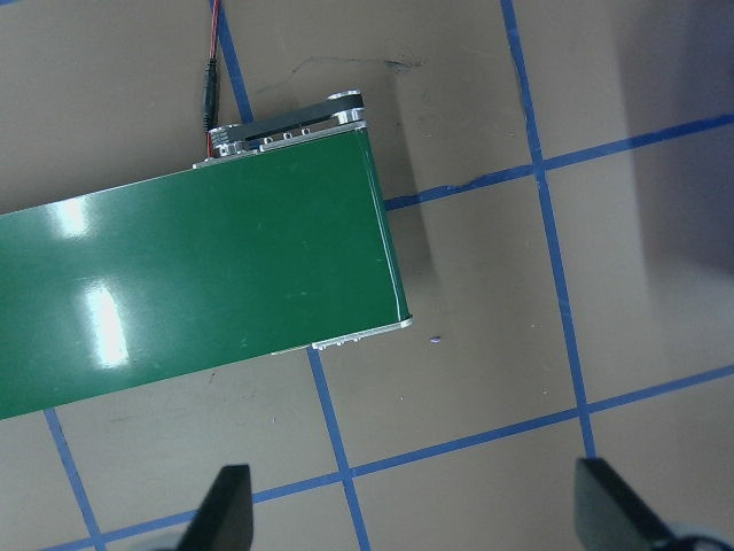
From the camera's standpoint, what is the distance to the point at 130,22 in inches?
17.02

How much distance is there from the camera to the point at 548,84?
464mm

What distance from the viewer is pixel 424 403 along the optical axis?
0.51 metres

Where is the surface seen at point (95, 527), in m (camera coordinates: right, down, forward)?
(-0.263, 0.241, 0.504)

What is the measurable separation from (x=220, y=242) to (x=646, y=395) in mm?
427

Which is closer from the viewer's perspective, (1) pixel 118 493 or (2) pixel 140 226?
(2) pixel 140 226

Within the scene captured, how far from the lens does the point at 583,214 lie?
0.49 meters

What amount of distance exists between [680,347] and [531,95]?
11.14 inches

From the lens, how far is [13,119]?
438mm

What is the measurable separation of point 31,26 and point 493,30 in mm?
382

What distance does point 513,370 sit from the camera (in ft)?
1.66

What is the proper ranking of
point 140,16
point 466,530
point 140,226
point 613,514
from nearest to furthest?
point 613,514, point 140,226, point 140,16, point 466,530

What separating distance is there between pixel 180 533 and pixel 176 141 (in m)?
0.37

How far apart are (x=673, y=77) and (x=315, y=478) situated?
0.49 meters

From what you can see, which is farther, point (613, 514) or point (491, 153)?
point (491, 153)

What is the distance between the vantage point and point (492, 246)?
1.592 ft

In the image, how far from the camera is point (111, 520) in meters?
0.50

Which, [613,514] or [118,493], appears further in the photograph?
[118,493]

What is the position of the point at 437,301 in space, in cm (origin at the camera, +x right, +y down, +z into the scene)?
(6.1, 2.4, 49.0)

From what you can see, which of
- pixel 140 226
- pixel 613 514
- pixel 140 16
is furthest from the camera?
pixel 140 16

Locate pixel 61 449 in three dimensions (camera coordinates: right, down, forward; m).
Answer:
(-0.287, 0.161, 0.489)

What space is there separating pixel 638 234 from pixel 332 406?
32.8cm

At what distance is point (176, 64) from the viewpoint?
1.445 ft
